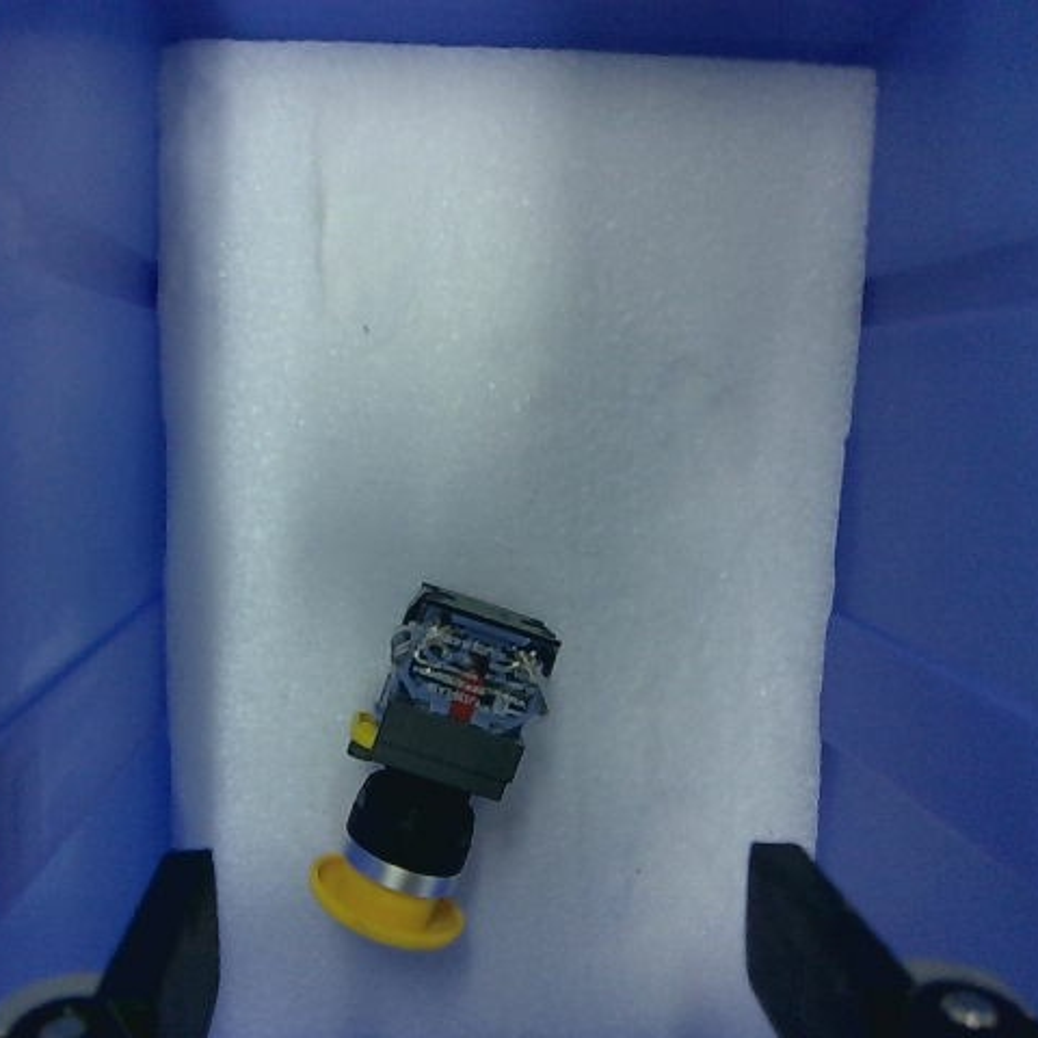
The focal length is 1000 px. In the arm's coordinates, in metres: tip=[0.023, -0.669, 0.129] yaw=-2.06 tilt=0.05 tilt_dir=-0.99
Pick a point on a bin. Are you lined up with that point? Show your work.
Bin: pixel (9, 145)
Spot straight below the gripper: (448, 756)
Gap right in the image: about -0.072 m
Gap up in the image: about 0.118 m
Image right, in the arm's axes = (cos(yaw), sin(yaw)) = (cos(-2.06), sin(-2.06)) = (-0.470, -0.883)
Image up, in the arm's axes = (-sin(yaw), cos(yaw)) = (0.883, -0.470)
Move = gap right * image right + gap up * image up = -0.072 * (-0.470, -0.883) + 0.118 * (0.883, -0.470) = (0.138, 0.008) m
New position = tip + move = (0.023, -0.669) + (0.138, 0.008) = (0.161, -0.661) m
Distance to move = sqrt(0.138^2 + 0.008^2) = 0.138 m
Lined up (within 0.02 m)? 0.138 >= 0.02, so no
